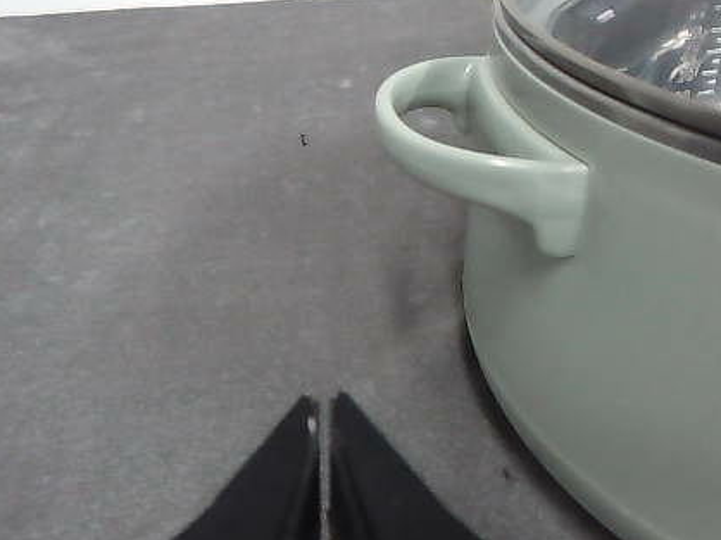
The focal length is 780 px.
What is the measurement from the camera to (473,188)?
0.606 feet

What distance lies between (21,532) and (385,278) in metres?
0.178

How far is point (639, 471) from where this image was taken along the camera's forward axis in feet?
0.687

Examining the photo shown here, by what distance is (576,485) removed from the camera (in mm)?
240

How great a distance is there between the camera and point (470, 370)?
30.8cm

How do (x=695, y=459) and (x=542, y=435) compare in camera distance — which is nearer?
(x=695, y=459)

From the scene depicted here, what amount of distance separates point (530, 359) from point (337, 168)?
0.773 ft

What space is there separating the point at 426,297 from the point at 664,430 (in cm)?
16.0

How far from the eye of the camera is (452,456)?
274mm

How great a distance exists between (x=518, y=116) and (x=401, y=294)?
0.161 metres

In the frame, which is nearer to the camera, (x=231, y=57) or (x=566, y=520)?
(x=566, y=520)

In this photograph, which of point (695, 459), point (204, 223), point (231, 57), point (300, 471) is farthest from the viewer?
point (231, 57)

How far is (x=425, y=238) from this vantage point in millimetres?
382

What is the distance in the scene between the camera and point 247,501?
0.093 meters

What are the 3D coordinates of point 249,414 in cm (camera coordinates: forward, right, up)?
(29.3, -4.1, -5.4)

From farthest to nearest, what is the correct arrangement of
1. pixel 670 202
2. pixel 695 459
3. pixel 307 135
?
pixel 307 135 → pixel 695 459 → pixel 670 202

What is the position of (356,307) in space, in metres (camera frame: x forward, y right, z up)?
(0.341, -0.002, -0.016)

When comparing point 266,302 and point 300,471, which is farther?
point 266,302

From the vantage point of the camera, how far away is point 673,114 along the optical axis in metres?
0.156

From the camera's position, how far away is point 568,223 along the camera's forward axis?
7.30 inches

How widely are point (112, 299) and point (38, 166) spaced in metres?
0.155

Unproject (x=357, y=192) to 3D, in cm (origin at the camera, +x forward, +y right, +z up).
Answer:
(42.1, -0.1, 4.2)
